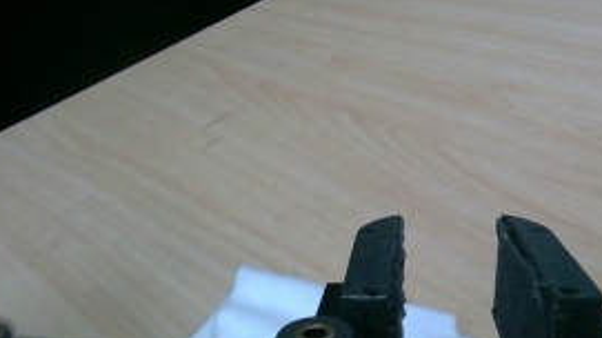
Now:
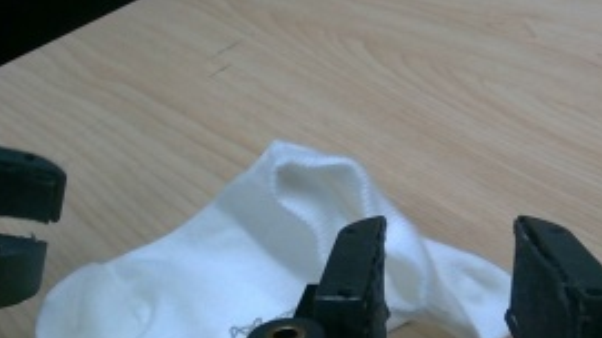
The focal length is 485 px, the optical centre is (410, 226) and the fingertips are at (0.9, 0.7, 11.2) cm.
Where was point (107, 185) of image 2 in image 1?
[99, 267]
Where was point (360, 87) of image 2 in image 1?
[350, 161]
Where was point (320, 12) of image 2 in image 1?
[307, 83]
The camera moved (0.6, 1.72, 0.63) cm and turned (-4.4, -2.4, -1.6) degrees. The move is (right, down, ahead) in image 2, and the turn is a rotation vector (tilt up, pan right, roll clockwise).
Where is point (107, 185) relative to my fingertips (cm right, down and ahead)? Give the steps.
Match in image 1: (99, 267)
Lens distortion: small
Without the rotation = (99, 267) rotated by (4.4, 2.4, 1.6) degrees = (127, 221)
Parallax in y = 221 - 185 = 36 px
Pixels from centre = 221 - 226 = -5 px
Depth = (focal length * move down - pixels from centre * move ahead) / parallax = (485 * 1.72 - (-5) * 0.63) / 36 = (834.2 - (-3.15)) / 36 = 837.35 / 36 = 23.3 cm
Right of the camera = (x - centre x) * depth / focal length = (107 - 410) * 23.3 / 485 = -14.6 cm
Down from the camera = (y - centre y) * depth / focal length = (185 - 226) * 23.3 / 485 = -2.0 cm
From the fingertips = (right, down, depth) - fingertips = (-14.6, -2.0, 23.3) - (0.9, 0.7, 11.2) = (-15.5, -2.7, 12.1) cm
If I closed now, would that point be between the fingertips? no
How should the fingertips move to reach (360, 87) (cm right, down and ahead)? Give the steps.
Match in image 1: (350, 161)
Lens distortion: small
Without the rotation = (350, 161) rotated by (4.4, 2.4, 1.6) degrees = (372, 122)
Parallax in y = 122 - 87 = 35 px
Pixels from centre = 122 - 226 = -104 px
Depth = (focal length * move down - pixels from centre * move ahead) / parallax = (485 * 1.72 - (-104) * 0.63) / 35 = (834.2 - (-65.52)) / 35 = 899.72 / 35 = 25.7 cm
Right of the camera = (x - centre x) * depth / focal length = (360 - 410) * 25.7 / 485 = -2.6 cm
Down from the camera = (y - centre y) * depth / focal length = (87 - 226) * 25.7 / 485 = -7.4 cm
From the fingertips = (right, down, depth) - fingertips = (-2.6, -7.4, 25.7) - (0.9, 0.7, 11.2) = (-3.5, -8.1, 14.5) cm
If I closed now, would that point be between the fingertips? no
